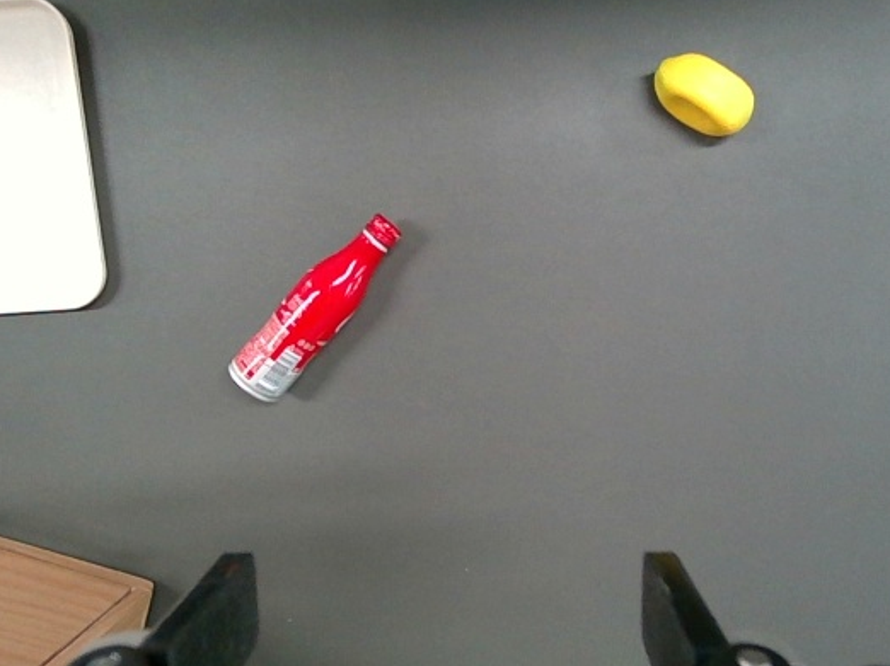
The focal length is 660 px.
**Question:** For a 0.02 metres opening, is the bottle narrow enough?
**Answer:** no

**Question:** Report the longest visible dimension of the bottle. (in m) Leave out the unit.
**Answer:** 0.183

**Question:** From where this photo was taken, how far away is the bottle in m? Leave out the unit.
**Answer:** 0.538

